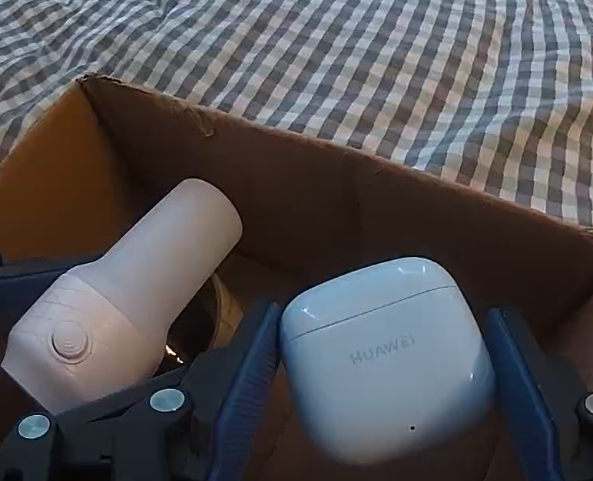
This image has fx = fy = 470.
How far back from the lens is the surface at (322,247)? (Unit: cm)
Approximately 19.4 centimeters.
Depth to the surface at (223,372), please. (Unit: cm)
Its depth is about 9.4 centimeters.
How far is the surface at (8,182) from me, looking through this camera? (Unit: cm)
The depth is 16.8 centimeters.
Please report the distance between the lens and the surface at (507,298). (Unit: cm)
It's about 15.5 centimeters away.
What's the camera's distance to the surface at (236,339)? (Unit: cm)
10.6 centimeters or so.
